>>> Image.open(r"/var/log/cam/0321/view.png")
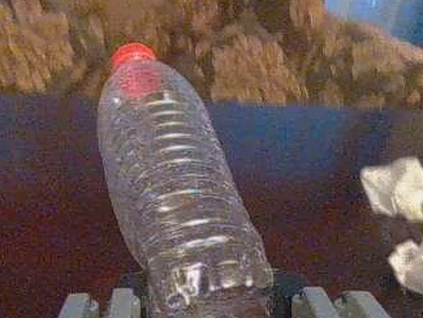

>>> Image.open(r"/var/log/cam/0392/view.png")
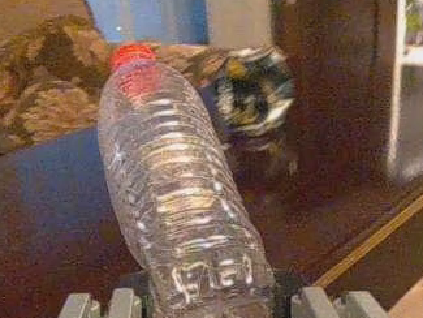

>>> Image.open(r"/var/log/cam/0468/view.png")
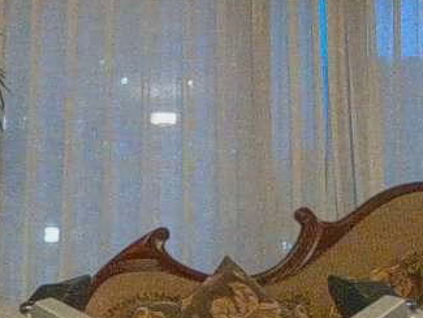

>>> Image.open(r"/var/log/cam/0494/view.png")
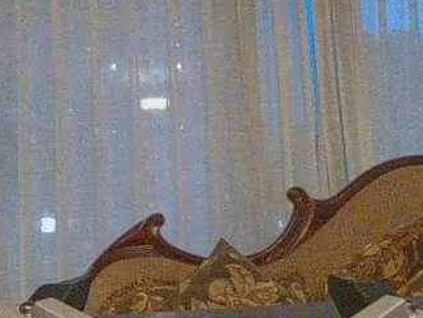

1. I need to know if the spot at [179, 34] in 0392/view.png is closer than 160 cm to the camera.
no
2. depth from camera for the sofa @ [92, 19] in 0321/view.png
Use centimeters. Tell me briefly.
Around 156.1 cm.
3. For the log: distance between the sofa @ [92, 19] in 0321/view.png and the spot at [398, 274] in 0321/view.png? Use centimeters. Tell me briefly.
Roughly 139.9 cm in a straight line.
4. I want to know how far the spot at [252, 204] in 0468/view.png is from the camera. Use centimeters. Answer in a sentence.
I'd say 269.2 cm.
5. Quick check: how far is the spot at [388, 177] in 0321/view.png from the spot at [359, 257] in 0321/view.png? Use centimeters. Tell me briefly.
Looks like 11.8 cm.
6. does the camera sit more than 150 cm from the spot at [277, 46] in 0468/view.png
yes
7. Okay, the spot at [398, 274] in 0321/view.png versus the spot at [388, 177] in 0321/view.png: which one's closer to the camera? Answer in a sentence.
The spot at [398, 274] in 0321/view.png is the nearer one.
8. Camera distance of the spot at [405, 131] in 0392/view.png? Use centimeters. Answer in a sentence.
It's 65.0 cm away.
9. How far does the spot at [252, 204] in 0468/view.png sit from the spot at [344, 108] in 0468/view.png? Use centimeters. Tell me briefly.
approx 71.3 cm
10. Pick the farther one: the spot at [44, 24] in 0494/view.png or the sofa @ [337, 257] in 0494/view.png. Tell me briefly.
Farther: the spot at [44, 24] in 0494/view.png
